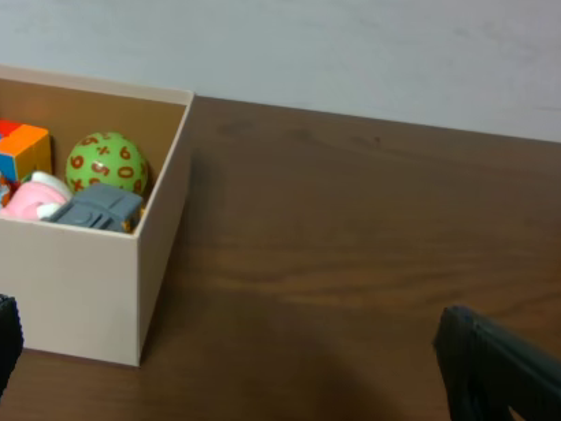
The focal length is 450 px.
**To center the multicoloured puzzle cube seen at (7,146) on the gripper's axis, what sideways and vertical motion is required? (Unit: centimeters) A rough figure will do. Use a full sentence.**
The sideways and vertical offset from the gripper's axis to the multicoloured puzzle cube seen at (7,146) is 17 cm left and 5 cm down.

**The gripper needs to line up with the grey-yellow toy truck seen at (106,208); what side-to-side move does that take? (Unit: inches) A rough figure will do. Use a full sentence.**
Seen from the wrist camera, the grey-yellow toy truck seen at (106,208) is offset from the fingertips by 3 in left.

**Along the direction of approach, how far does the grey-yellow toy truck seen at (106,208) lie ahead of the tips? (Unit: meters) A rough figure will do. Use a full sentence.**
In the pointing direction, the distance still to close between the jaws and the grey-yellow toy truck seen at (106,208) is 0.16 m.

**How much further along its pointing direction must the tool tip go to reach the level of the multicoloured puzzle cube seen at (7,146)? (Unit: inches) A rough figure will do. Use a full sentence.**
The along-axis distance from the fingertips to the multicoloured puzzle cube seen at (7,146) works out to 10 in.

